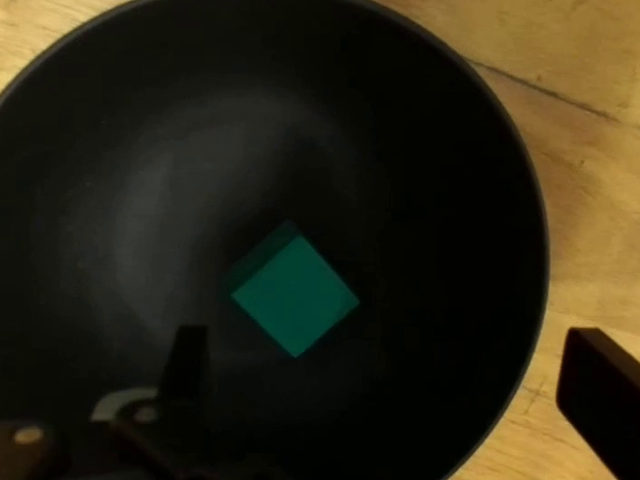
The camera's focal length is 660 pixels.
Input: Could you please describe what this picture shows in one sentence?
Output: A teal-green block sits inside a round black bowl on a wooden surface, with dark parts of a gripper visible at the lower edges.
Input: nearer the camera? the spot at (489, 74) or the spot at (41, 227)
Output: The spot at (41, 227).
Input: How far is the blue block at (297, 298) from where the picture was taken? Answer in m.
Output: 0.222 m or so.
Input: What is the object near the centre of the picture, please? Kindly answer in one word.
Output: Block
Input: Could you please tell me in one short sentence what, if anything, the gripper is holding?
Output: The gripper is not holding anything.
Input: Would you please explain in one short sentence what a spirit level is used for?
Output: A spirit level is used to check whether a surface is perfectly horizontal or vertical.
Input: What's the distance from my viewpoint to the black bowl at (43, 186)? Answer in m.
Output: Looks like 0.199 m.
